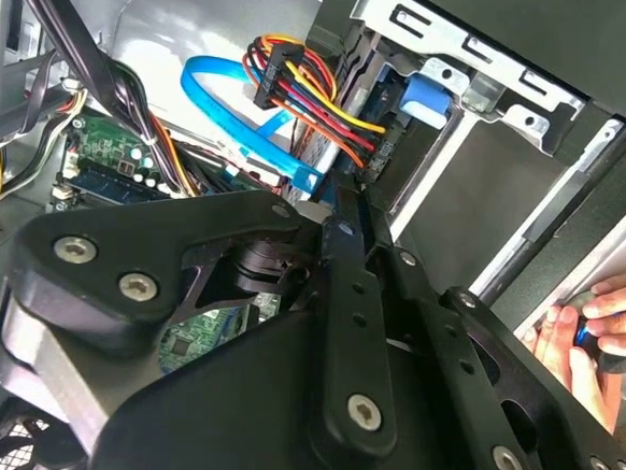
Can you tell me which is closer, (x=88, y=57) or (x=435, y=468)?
(x=435, y=468)

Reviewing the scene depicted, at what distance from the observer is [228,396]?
0.064 metres

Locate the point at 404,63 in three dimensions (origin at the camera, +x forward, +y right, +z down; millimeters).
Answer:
(146, 32, -59)

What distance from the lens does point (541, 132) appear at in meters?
0.151

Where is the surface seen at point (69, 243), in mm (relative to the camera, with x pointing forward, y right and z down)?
(70, -40, 1)

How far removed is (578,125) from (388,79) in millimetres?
66

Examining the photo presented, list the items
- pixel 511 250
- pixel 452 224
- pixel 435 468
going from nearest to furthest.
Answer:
pixel 435 468 < pixel 511 250 < pixel 452 224

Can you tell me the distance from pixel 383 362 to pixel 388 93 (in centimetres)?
11.2

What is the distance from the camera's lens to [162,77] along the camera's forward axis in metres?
0.294

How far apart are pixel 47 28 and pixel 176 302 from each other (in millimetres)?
153

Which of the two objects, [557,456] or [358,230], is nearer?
[557,456]

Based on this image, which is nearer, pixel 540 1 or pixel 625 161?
pixel 540 1

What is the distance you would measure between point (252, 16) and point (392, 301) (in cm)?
23.4

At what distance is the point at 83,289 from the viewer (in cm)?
6.4

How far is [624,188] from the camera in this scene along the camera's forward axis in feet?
0.475

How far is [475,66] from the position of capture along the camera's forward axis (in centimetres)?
13.1

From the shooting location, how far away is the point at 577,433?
0.272 ft

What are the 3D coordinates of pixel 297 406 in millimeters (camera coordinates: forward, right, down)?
(67, -2, 27)

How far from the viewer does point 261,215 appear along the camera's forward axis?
0.346 feet

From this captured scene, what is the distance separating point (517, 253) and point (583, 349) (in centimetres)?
27.6

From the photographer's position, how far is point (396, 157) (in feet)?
0.532

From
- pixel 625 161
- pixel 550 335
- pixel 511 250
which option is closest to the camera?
pixel 625 161
